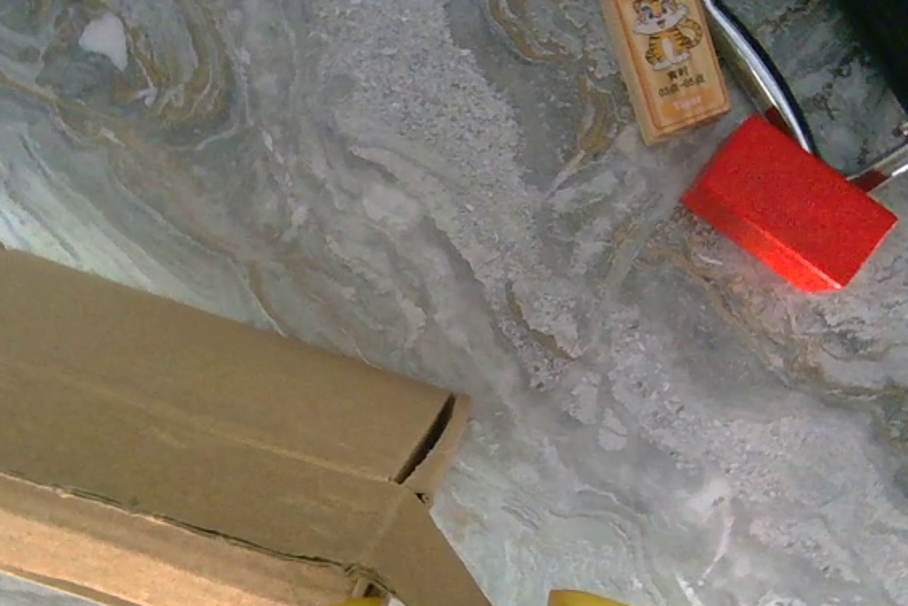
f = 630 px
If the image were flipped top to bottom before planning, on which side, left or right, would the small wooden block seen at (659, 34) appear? Right
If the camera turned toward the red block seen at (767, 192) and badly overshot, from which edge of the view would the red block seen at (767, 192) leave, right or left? Left
